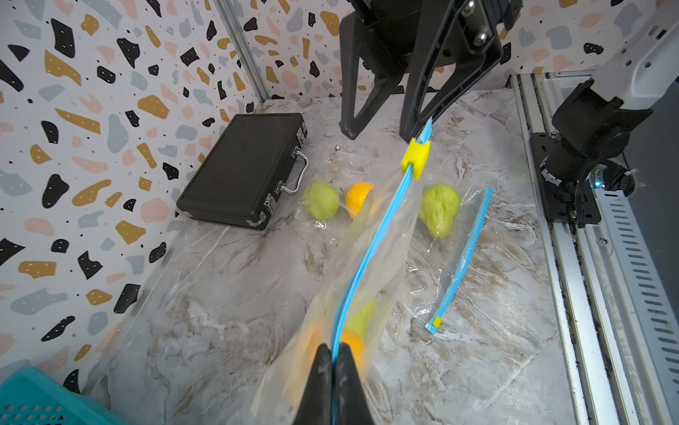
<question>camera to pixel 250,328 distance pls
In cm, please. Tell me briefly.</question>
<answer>Pixel 250,328 appears at a camera distance of 40.9 cm.</answer>
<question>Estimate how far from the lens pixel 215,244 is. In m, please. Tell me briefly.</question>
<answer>In camera coordinates, pixel 215,244 has a depth of 0.517 m.</answer>
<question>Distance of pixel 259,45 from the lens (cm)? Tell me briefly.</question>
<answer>Measured from the camera, pixel 259,45 is 70.5 cm away.</answer>
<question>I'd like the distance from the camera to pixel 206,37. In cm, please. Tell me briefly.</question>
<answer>The estimated depth of pixel 206,37 from the camera is 60.6 cm.</answer>
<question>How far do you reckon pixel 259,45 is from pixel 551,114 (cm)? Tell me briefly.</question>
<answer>Going straight from pixel 259,45 to pixel 551,114 covers 76.9 cm.</answer>
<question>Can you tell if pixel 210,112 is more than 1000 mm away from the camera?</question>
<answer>No.</answer>
